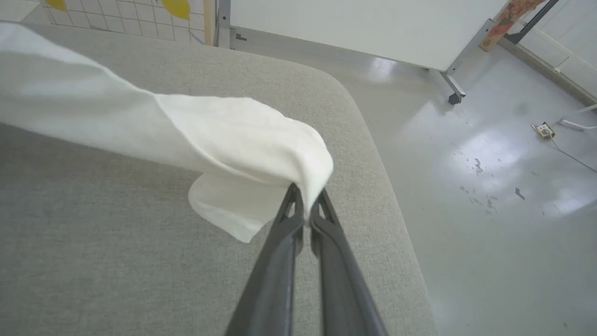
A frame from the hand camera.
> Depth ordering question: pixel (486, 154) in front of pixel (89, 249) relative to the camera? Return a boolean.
False
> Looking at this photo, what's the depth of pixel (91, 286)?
13.9cm.
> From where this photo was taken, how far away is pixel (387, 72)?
116.5cm.
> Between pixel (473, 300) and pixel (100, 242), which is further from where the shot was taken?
Pixel (473, 300).
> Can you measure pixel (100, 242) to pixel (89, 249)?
0.7cm.
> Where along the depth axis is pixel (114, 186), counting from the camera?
17.6cm.
